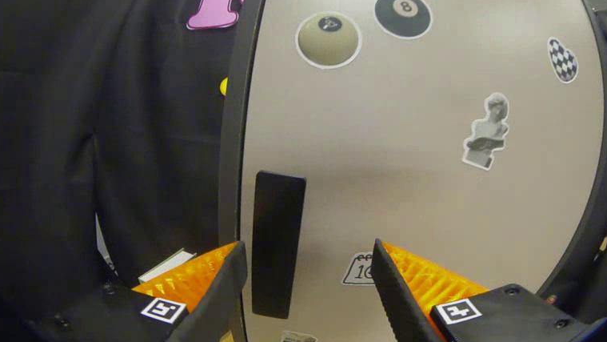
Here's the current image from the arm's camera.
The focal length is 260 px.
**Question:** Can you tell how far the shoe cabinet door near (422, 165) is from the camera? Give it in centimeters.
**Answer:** That's 16.2 centimeters.

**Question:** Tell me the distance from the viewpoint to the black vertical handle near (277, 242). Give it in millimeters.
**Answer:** Its depth is about 181 millimeters.

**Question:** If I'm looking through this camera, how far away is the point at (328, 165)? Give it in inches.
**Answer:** That's 6.7 inches.

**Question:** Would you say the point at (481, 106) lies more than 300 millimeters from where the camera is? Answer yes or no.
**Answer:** No.

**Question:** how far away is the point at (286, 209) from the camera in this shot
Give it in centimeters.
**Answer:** Depth: 17.6 centimeters.

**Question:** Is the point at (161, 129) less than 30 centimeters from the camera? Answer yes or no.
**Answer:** No.

